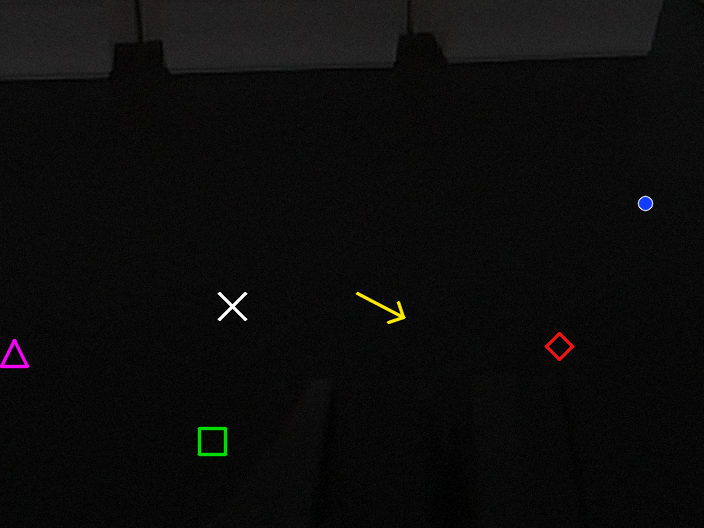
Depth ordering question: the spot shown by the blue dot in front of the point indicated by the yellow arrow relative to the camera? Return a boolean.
false

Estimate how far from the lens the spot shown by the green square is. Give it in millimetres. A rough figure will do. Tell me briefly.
Roughly 361 millimetres from the viewpoint.

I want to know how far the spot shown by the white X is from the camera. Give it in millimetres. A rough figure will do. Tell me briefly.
425 millimetres from the camera.

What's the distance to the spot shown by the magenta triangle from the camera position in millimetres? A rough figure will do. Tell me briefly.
That's 401 millimetres.

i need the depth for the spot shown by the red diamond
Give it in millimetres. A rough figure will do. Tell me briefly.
I'd estimate 404 millimetres.

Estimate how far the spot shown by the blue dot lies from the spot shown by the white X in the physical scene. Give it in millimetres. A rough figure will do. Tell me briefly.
Estimated: 199 millimetres.

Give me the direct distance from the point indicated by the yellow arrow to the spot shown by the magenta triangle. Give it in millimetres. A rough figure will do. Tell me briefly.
It's about 140 millimetres.

